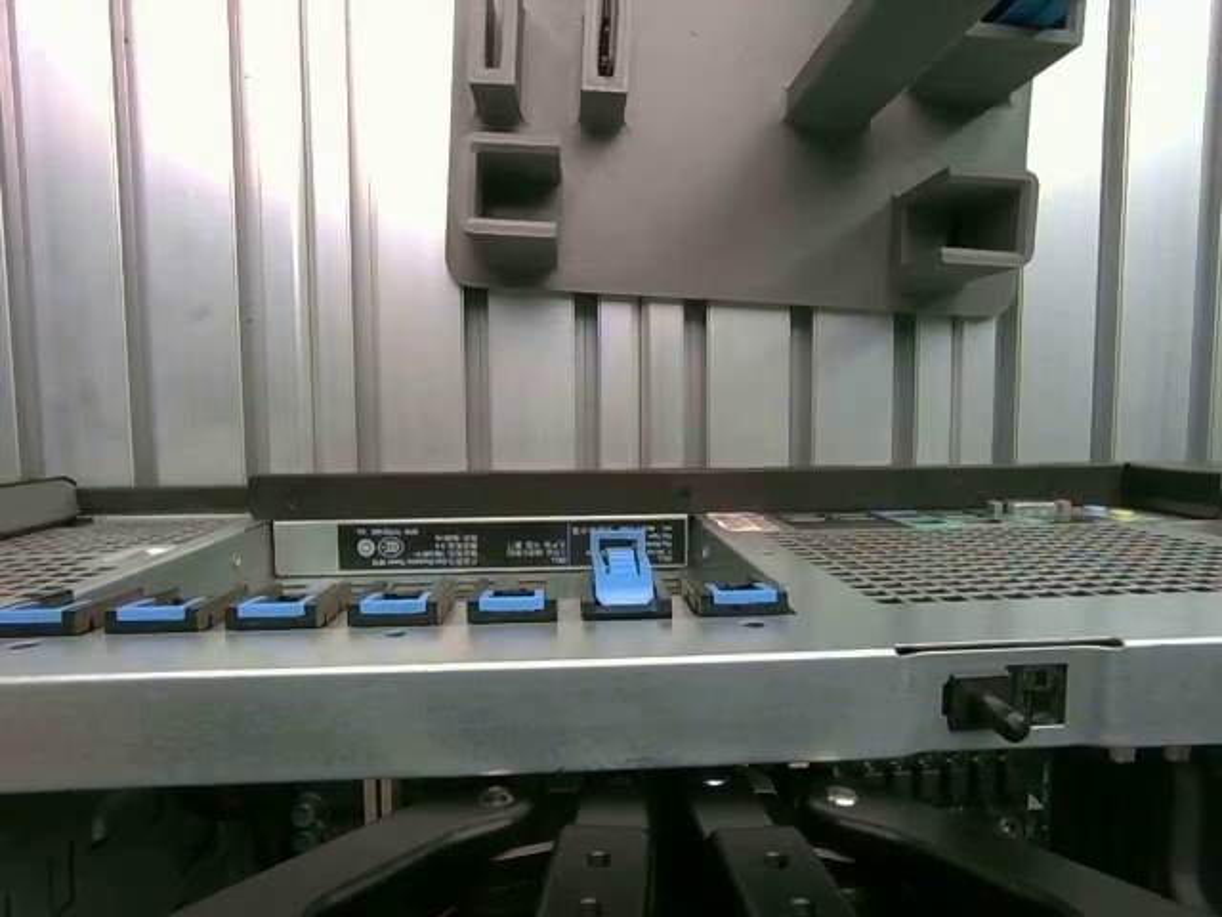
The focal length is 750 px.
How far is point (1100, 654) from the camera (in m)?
0.11
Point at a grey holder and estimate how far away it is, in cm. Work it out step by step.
Location: (965, 224)
Opposite edges: (892, 232), (1033, 232)
Span in the image = 1033 − 892 = 141 px
Actual span ≈ 4.6 cm
Distance = focal length × actual span / span in the image = 750 × 4.6 / 141 = 24.5 cm
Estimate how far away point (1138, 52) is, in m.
0.28
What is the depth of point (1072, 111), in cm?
27.8
